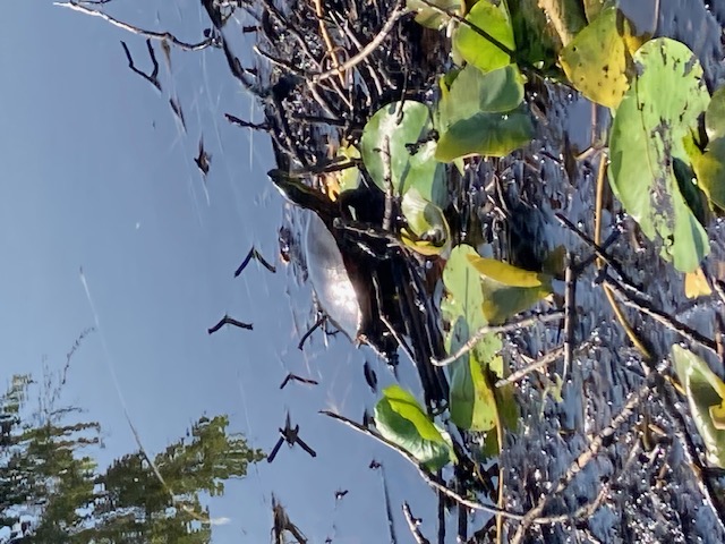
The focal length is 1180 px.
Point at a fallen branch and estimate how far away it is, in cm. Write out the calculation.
Pixel: (425, 472)
Edge pixels: (323, 410), (520, 519)
Size in the image = √((520 − 323)² + (519 − 410)²) = 225 px
Actual size ≈ 19.5 cm
Distance from the camera = focal length × actual size ÷ size in the image = 1180 × 19.5 ÷ 225 = 102.3 cm
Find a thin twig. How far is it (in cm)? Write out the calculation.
Pixel: (599, 262)
Edge pixels: (593, 110), (647, 359)
Size in the image = √((647 − 593)² + (359 − 110)²) = 255 px
Actual size ≈ 20.0 cm
Distance from the camera = focal length × actual size ÷ size in the image = 1180 × 20.0 ÷ 255 = 92.5 cm
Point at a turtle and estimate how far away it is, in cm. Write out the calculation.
Pixel: (365, 278)
Edge pixels: (279, 169), (442, 400)
Size in the image = √((442 − 279)² + (400 − 169)²) = 283 px
Actual size ≈ 26.4 cm
Distance from the camera = focal length × actual size ÷ size in the image = 1180 × 26.4 ÷ 283 = 110.1 cm
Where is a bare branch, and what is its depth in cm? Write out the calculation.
Pixel: (499, 329)
Edge pixels: (431, 360), (560, 309)
Size in the image = √((560 − 431)² + (360 − 309)²) = 139 px
Actual size ≈ 11.1 cm
Distance from the camera = focal length × actual size ÷ size in the image = 1180 × 11.1 ÷ 139 = 94.2 cm
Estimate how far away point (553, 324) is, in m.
0.967
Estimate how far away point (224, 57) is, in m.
1.315
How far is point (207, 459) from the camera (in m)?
1.482
